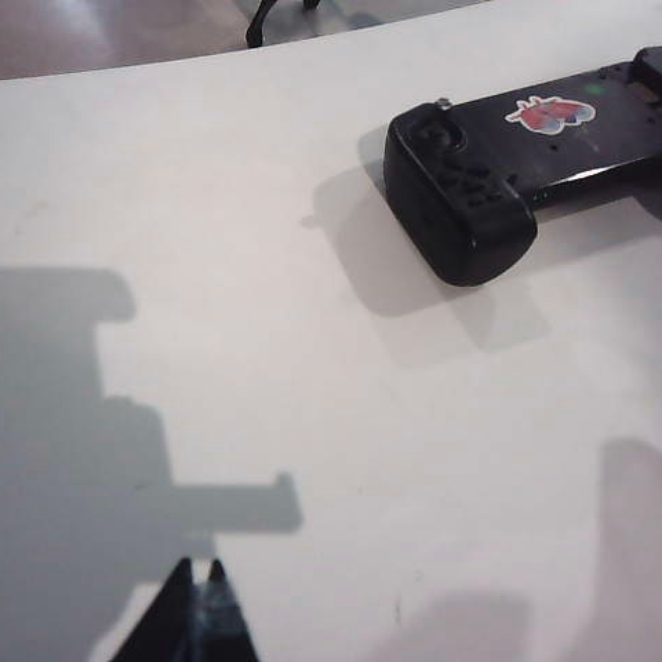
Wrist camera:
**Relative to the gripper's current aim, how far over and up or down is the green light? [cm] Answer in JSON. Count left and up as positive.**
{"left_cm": -20.3, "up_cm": 2.5}

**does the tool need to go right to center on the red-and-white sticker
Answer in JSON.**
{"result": true}

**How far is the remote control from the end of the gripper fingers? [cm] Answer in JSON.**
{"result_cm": 31.5}

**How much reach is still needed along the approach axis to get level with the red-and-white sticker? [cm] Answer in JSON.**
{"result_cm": 31.3}

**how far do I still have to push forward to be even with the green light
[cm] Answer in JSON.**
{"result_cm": 33.1}

